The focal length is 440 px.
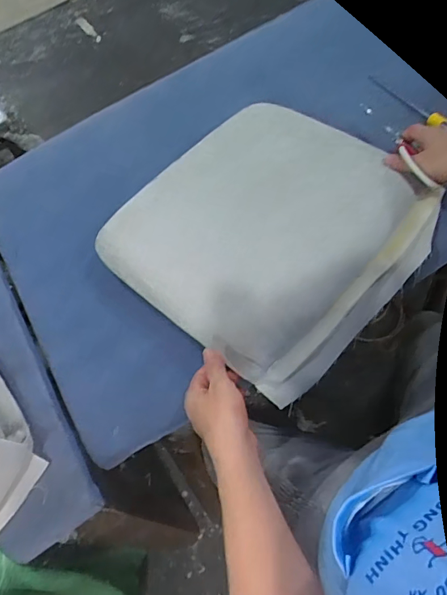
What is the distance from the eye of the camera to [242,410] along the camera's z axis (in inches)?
20.09

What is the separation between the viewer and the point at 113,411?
25.55 inches

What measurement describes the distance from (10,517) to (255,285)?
0.42 meters

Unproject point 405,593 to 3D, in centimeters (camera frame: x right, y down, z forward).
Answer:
(9.1, 14.8, 22.3)

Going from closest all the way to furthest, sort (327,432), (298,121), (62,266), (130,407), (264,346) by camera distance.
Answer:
1. (264,346)
2. (130,407)
3. (298,121)
4. (62,266)
5. (327,432)

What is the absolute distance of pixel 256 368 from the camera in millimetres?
584

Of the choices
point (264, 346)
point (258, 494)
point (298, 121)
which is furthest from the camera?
point (298, 121)

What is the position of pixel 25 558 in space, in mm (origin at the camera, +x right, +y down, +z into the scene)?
(-234, 309, 534)

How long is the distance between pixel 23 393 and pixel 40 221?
0.59 metres

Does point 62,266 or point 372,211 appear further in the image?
point 62,266

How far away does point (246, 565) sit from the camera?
41.3cm

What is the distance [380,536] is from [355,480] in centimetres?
29.0

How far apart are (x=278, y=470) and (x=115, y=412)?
0.25m

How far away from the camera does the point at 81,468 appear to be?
571 mm

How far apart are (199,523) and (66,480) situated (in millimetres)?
765

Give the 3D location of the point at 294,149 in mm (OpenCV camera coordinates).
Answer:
(114, -238, 707)

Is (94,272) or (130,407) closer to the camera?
(130,407)

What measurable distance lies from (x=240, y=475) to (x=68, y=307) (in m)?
0.45

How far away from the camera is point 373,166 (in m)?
0.68

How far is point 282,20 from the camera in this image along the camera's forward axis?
1.08 m

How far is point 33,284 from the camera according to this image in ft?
2.68

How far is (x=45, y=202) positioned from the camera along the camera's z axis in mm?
1074

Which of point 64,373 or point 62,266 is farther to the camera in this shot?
point 62,266
